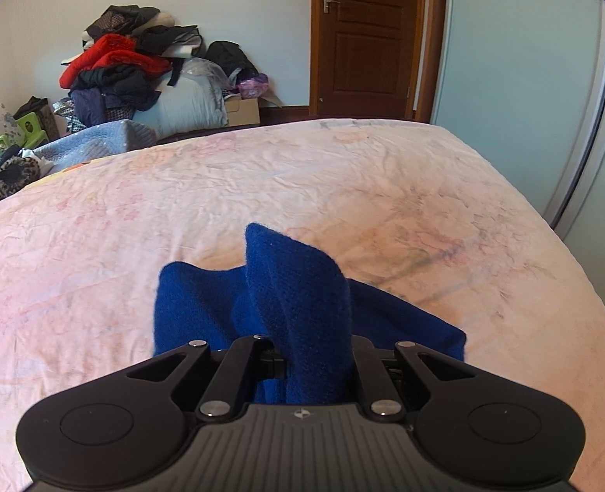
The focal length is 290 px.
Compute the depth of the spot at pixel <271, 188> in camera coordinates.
Measured from the camera, the spot at pixel <271, 188> is 15.7 inches away.

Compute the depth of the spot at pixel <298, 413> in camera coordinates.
Measured from the camera, the spot at pixel <298, 413> is 2.3 inches away.

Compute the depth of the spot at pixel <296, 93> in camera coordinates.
Measured from the camera, the spot at pixel <296, 93> is 82.8 inches away.

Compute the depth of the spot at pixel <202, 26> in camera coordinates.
Measured from the camera, the spot at pixel <202, 26> is 61.8 inches away.

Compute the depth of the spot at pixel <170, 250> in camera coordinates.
Measured from the camera, the spot at pixel <170, 250> is 12.3 inches away.

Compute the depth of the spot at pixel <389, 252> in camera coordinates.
Measured from the camera, the spot at pixel <389, 252> is 12.2 inches away.

